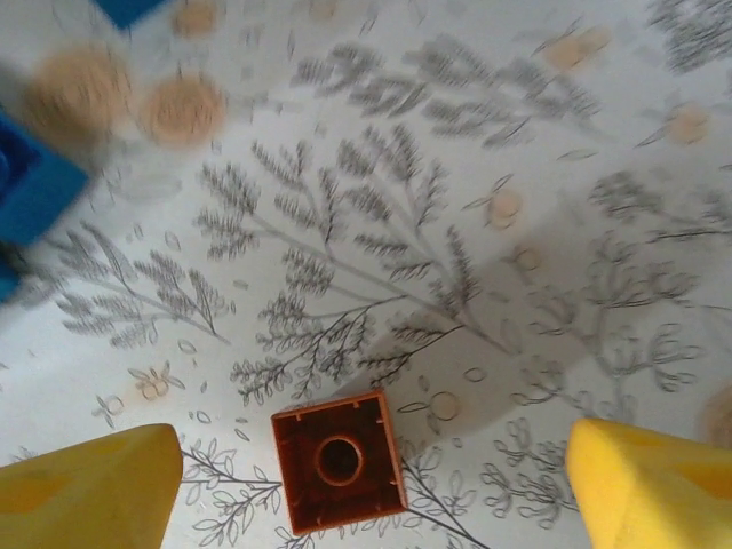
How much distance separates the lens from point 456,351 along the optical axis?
5.65 inches

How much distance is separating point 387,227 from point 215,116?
7.5 centimetres

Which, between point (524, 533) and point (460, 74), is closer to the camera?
point (524, 533)

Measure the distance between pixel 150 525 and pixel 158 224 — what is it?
0.339 ft

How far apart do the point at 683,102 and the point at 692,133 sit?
11 mm

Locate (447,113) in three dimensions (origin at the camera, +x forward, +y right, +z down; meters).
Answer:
(0.156, 0.027, -0.056)

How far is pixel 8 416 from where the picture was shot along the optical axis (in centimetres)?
14.8

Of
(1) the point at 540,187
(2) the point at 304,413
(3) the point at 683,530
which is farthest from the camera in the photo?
(1) the point at 540,187

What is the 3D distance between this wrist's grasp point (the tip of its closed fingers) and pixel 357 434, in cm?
3.5

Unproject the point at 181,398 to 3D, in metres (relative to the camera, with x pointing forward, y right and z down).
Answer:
(0.146, -0.062, 0.041)

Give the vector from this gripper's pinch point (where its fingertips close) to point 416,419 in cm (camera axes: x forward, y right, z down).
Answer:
(4.8, 1.4, 1.0)

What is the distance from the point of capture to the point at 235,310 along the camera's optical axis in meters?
0.150

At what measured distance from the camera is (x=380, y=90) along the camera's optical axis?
0.158 metres

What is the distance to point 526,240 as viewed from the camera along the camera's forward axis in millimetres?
148

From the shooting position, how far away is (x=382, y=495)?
4.70 inches

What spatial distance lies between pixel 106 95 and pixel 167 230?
59mm

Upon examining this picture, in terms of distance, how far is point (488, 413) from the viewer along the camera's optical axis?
140 millimetres

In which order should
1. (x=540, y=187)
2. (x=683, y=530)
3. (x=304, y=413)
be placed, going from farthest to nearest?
(x=540, y=187) > (x=304, y=413) > (x=683, y=530)

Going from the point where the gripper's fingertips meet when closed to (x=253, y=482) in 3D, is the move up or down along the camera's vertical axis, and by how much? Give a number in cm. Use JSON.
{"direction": "down", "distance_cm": 3.0}

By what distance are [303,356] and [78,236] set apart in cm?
9.2

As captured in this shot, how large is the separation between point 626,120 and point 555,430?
0.107 meters

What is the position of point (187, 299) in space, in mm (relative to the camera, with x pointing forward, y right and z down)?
(151, -62, 8)

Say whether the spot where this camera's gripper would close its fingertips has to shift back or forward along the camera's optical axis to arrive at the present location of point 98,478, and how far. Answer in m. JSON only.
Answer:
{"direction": "back", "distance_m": 0.026}

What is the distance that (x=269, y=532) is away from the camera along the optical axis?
0.138m

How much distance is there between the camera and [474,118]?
155mm

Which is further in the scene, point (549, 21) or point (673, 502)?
point (549, 21)

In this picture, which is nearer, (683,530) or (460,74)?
(683,530)
